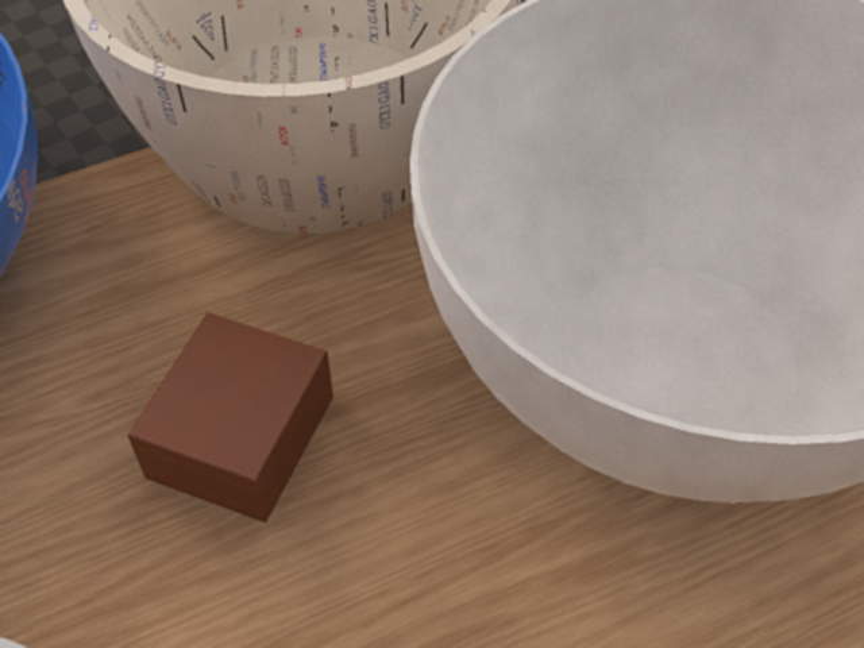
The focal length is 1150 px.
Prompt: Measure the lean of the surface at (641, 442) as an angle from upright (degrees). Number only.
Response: 3

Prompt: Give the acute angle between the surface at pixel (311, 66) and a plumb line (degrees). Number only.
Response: 90

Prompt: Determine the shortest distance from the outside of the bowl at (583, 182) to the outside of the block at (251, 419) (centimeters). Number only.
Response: 3.5

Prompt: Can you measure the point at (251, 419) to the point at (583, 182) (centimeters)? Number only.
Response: 11.3

